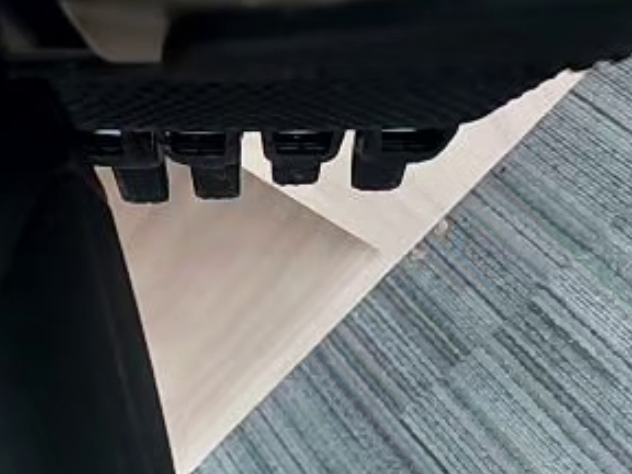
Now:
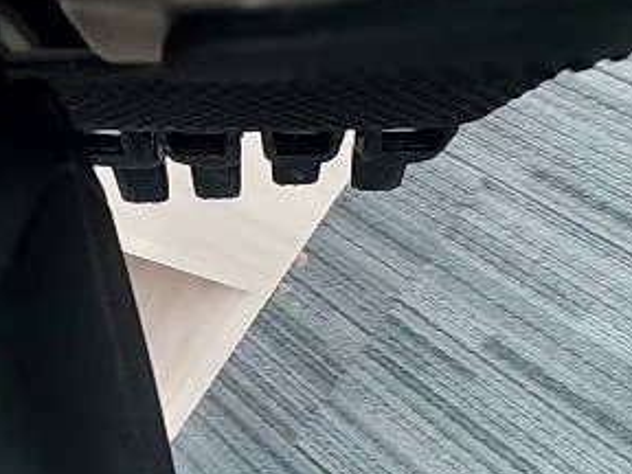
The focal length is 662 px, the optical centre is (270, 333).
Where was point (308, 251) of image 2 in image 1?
[450, 219]
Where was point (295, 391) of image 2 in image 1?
[409, 364]
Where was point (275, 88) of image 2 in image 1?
on the gripper
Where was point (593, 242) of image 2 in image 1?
out of view
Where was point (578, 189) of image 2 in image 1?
out of view
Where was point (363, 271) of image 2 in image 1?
[507, 249]
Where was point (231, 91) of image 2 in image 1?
on the gripper
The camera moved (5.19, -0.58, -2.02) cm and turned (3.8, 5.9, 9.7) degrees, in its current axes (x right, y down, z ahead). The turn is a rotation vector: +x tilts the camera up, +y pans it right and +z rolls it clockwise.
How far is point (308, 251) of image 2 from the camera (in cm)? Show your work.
In image 1: (450, 219)
Lens distortion: small
Corrected for the turn = (450, 219) rotated by (-3.8, -5.9, -9.7) degrees = (360, 243)
Disparity in x = 360 - 308 = 52 px
Pixels from centre = 360 - 270 = 90 px
Depth = (focal length * move right - pixels from centre * move ahead) / disparity = (662 * 5.19 - 90 * (-2.02)) / 52 = (3435.78 - (-181.8)) / 52 = 3617.58 / 52 = 69.6 cm
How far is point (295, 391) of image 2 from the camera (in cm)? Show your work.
In image 1: (409, 364)
Lens distortion: small
Corrected for the turn = (409, 364) rotated by (-3.8, -5.9, -9.7) degrees = (347, 389)
Disparity in x = 347 - 295 = 52 px
Pixels from centre = 347 - 270 = 77 px
Depth = (focal length * move right - pixels from centre * move ahead) / disparity = (662 * 5.19 - 77 * (-2.02)) / 52 = (3435.78 - (-155.54)) / 52 = 3591.32 / 52 = 69.1 cm
